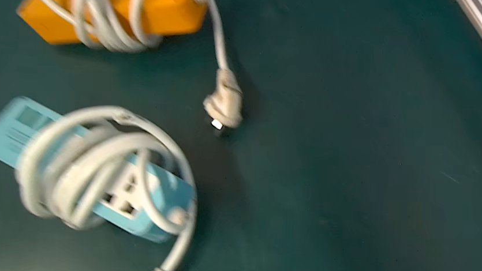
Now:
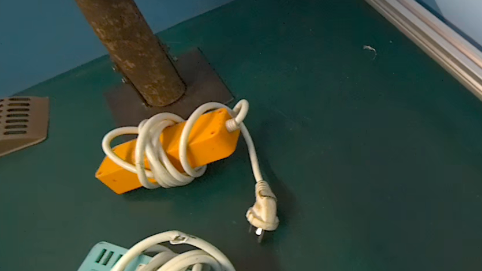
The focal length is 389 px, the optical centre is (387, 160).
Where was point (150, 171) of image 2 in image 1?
[91, 26]
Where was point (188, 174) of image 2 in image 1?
[139, 40]
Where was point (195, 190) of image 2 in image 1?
[145, 60]
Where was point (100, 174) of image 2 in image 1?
[23, 12]
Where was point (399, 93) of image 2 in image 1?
[392, 4]
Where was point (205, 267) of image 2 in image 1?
[154, 155]
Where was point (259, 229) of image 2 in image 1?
[217, 122]
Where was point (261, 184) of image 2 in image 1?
[225, 72]
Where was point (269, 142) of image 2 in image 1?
[238, 24]
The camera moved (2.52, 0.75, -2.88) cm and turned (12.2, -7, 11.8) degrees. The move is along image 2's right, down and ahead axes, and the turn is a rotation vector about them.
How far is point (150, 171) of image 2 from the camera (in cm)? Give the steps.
Match in image 1: (91, 26)
Lens distortion: small, but non-square pixels can throw off triangulation
Depth by eye ≈ 44.3 cm
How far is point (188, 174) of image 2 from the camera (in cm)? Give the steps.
Match in image 1: (139, 40)
Lens distortion: small, but non-square pixels can throw off triangulation
Depth by eye ≈ 44.8 cm
